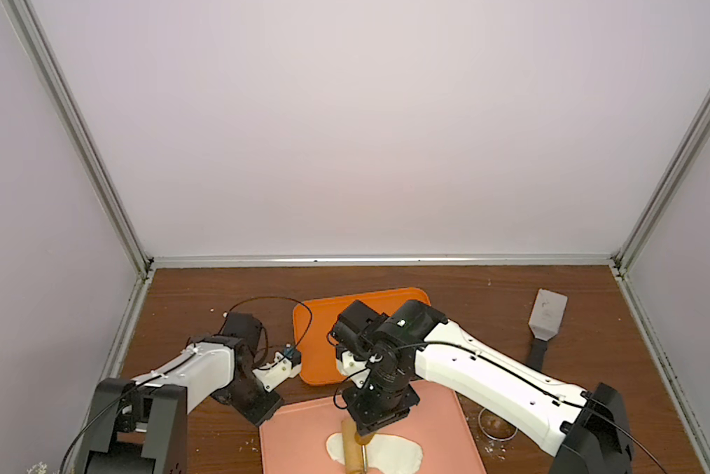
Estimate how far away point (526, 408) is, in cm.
52.1
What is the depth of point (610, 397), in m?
0.51
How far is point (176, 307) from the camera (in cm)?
117.0
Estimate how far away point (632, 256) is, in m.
1.23
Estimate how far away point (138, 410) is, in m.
0.55
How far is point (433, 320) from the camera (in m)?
0.61
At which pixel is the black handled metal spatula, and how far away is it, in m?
(545, 321), 1.124 m
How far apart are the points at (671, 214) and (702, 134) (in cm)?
19.0
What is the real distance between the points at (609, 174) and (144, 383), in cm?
99.3
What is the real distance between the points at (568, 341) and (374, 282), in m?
0.45
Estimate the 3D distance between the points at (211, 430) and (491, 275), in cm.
72.4
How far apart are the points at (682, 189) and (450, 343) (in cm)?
80.9
